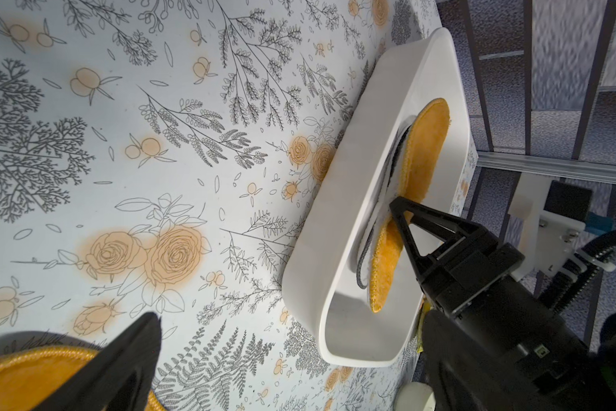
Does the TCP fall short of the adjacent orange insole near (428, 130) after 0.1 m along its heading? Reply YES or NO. YES
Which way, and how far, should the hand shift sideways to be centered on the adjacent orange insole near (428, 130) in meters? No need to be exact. right by 0.16 m
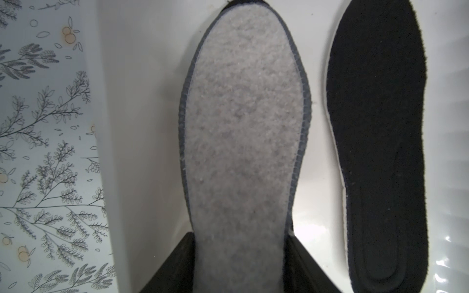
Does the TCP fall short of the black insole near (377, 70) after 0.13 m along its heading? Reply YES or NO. NO
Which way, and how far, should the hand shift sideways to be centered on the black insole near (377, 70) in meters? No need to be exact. right by 0.10 m
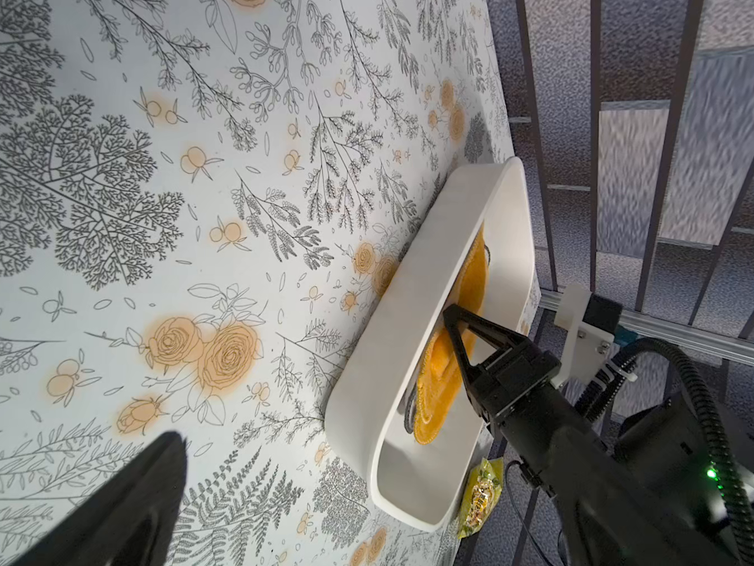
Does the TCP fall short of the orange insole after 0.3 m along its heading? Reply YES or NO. NO
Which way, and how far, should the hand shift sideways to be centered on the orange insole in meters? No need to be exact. right by 0.08 m
